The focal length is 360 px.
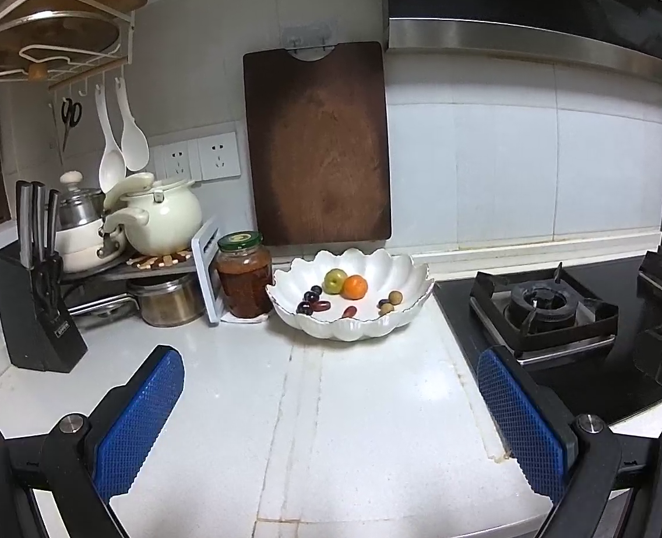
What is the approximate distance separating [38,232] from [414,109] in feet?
2.321

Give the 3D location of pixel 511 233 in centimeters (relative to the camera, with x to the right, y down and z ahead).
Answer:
(40.7, -7.5, 73.4)

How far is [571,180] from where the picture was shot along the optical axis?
0.678 meters

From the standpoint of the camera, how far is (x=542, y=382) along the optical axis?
396 millimetres

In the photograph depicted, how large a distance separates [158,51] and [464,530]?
0.911 meters

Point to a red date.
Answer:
(349, 310)

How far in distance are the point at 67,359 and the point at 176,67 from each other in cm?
60.4

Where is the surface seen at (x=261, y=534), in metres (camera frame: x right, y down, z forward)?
(-0.063, 0.248, 0.261)

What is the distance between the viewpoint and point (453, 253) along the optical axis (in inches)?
29.20

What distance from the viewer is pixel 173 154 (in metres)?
0.675

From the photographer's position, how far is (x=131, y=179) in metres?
0.537

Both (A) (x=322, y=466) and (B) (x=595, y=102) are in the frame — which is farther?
(B) (x=595, y=102)

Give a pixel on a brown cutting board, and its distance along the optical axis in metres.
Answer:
[317, 144], 0.645 metres

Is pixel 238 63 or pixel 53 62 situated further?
pixel 238 63

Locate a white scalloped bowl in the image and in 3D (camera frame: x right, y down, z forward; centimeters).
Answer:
[399,270], at (13.3, 0.3, 68.9)

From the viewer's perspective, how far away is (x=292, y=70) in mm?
590

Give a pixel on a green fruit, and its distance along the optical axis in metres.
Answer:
[333,280], 0.678 metres

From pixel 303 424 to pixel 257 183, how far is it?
0.460 meters

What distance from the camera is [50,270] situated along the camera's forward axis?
0.445 metres

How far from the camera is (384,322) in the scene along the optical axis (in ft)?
1.640

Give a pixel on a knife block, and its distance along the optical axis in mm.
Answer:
(41,310), 447 mm

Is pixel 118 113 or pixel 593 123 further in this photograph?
pixel 593 123
